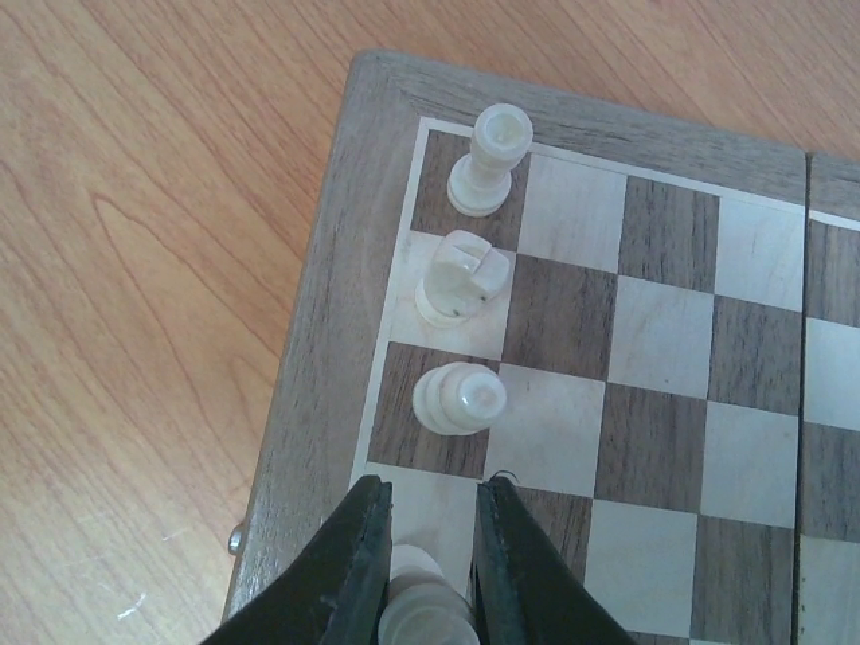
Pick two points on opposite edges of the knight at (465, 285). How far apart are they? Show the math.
True size ≈ 1.5 cm
Opposite edges: (428, 264), (488, 299)
Size in the image = sqrt((488 - 428)^2 + (299 - 264)^2) = 69 px
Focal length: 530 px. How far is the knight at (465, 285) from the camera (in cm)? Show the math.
Distance = focal length * true size / size in the image = 530 * 1.5 / 69 = 11.5 cm
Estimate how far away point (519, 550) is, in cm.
6.6
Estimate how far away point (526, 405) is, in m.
0.14
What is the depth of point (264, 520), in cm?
12.5
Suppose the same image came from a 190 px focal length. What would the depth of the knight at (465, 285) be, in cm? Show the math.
Distance = focal length * true size / size in the image = 190 * 1.5 / 69 = 4.1 cm
